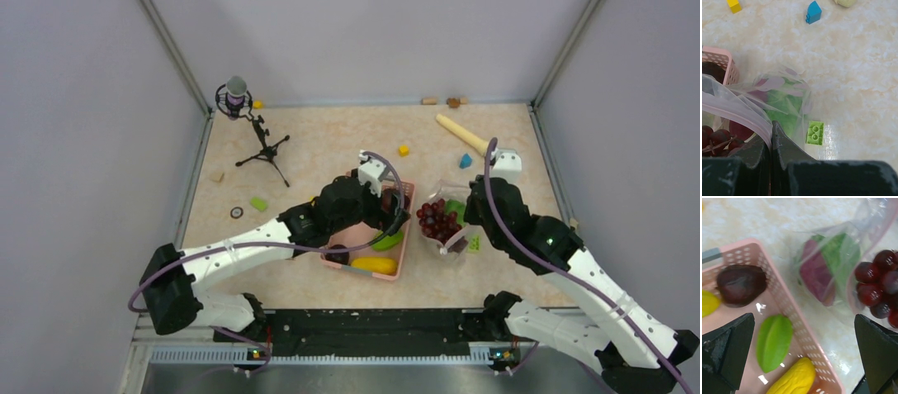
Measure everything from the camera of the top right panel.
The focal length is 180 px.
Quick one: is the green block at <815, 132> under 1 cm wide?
No
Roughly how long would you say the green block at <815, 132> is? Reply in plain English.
4.8 cm end to end.
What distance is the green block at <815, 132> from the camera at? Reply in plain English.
Looks like 36.5 cm.
